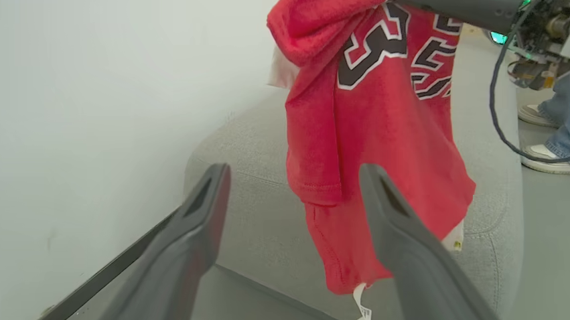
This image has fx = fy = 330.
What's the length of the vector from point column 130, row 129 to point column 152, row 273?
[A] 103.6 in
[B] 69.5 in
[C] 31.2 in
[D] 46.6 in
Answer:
C
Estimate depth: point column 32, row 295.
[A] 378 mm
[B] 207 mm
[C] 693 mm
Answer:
C
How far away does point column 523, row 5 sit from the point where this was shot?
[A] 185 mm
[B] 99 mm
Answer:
A
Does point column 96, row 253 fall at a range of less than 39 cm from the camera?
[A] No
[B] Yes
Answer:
A
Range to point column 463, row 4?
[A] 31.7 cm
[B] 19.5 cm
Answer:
B
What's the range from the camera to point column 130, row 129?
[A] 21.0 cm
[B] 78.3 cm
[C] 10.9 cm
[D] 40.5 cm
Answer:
B
